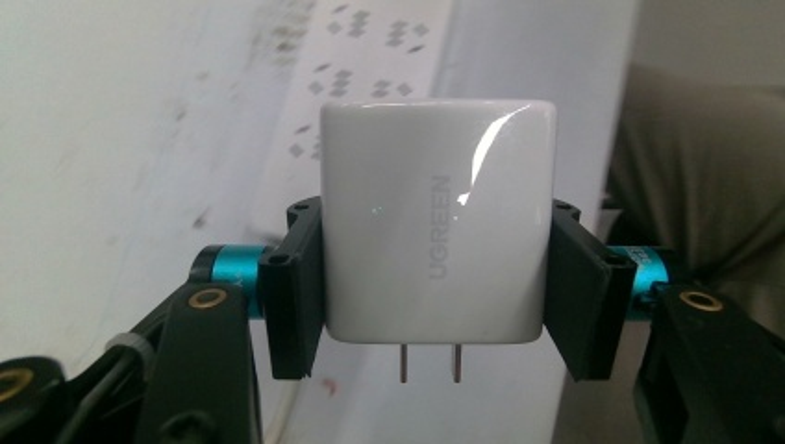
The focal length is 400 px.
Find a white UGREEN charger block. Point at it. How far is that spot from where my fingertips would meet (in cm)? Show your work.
Where the fingertips would meet: at (427, 248), depth ≈ 11.4 cm
White UGREEN charger block: at (437, 165), depth ≈ 8.6 cm
Ahead = object depth − fingertip depth = 8.6 − 11.4 = -2.8 cm
Right of the fingertips ≈ 0.0 cm
Down from the fingertips ≈ -2.0 cm
Distance = √(ahead² + right² + down²) = √((-2.8)² + 0.0² + (-2.0)²) = 3.4 cm
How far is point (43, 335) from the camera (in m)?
0.253
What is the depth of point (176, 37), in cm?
28.2
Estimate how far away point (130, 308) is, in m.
0.257
